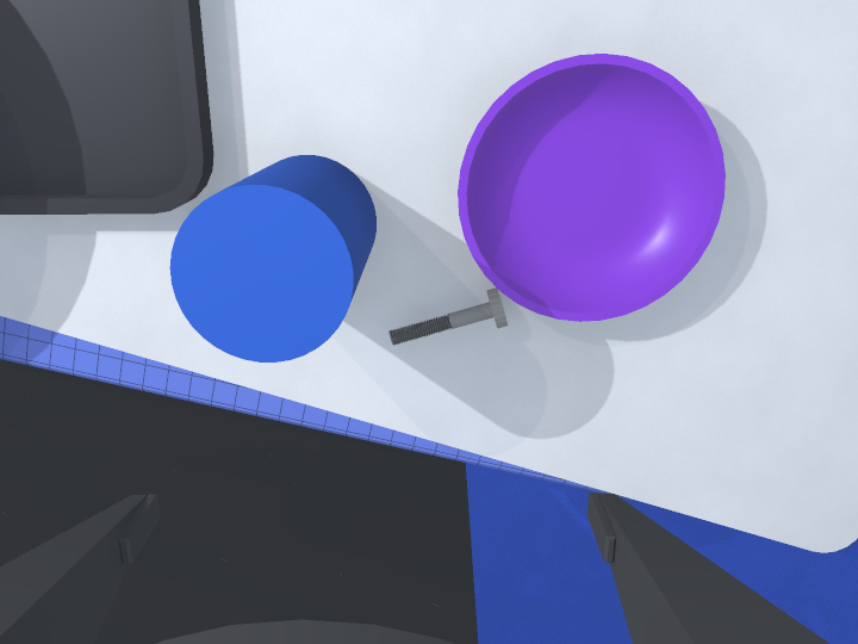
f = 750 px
[request] Along the gripper's forward direction, how far do the fingertips have left to the bolt? Reply in plain English.
[reply] 13.7 centimeters or so.
[request] left or right of the jaws: the cylinder
Reply in plain English.
[reply] Left, no doubt.
[request] Teleop here — fingers closer to the bowl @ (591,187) or the tray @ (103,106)? Reply in plain English.
[reply] Closer one's the bowl.
